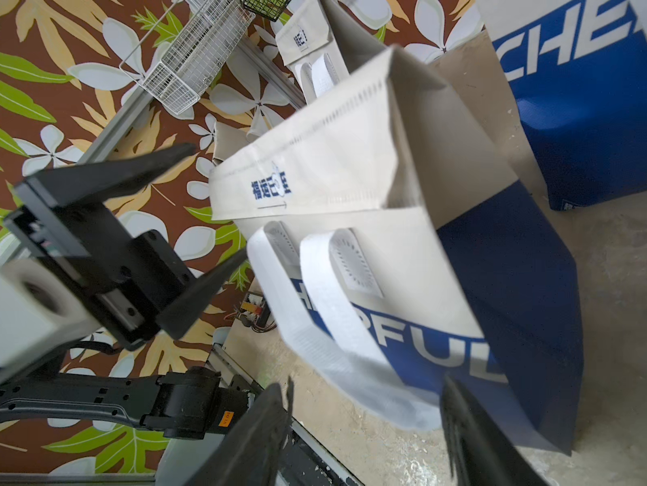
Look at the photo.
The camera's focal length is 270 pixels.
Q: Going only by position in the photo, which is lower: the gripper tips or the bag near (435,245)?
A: the gripper tips
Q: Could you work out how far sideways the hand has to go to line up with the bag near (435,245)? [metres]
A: 0.022 to the right
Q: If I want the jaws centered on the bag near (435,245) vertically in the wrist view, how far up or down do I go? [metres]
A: 0.049 up
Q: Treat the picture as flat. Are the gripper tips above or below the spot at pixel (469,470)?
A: above
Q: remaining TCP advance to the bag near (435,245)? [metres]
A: 0.013
